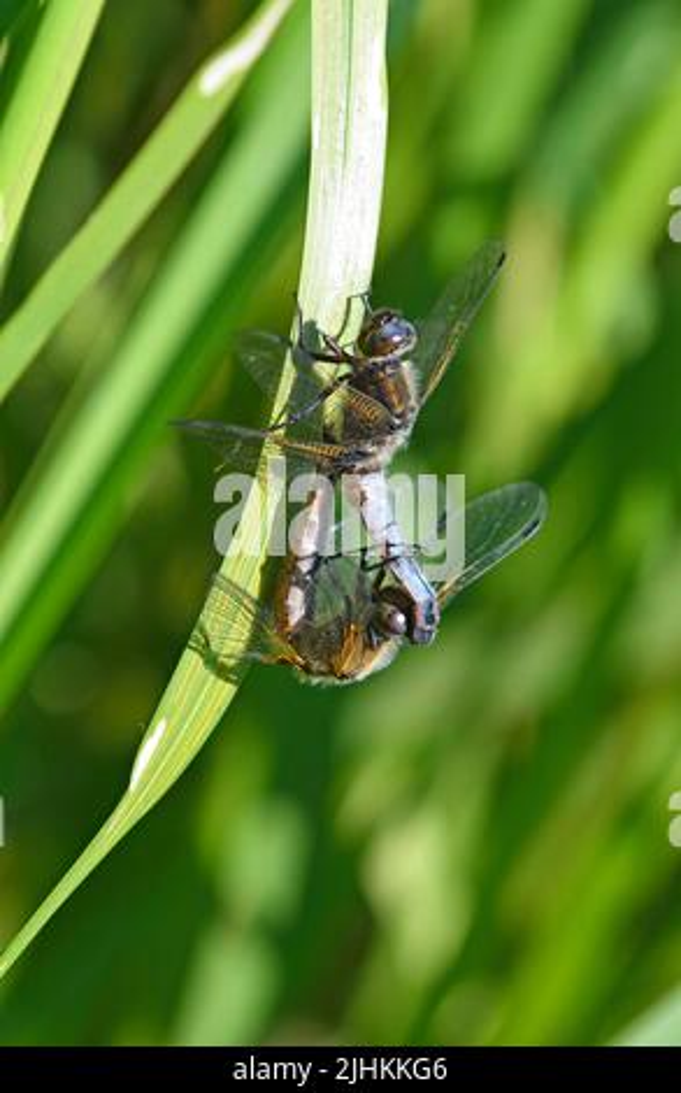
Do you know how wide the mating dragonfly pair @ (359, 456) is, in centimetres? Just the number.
6
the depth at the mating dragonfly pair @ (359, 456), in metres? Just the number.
0.33
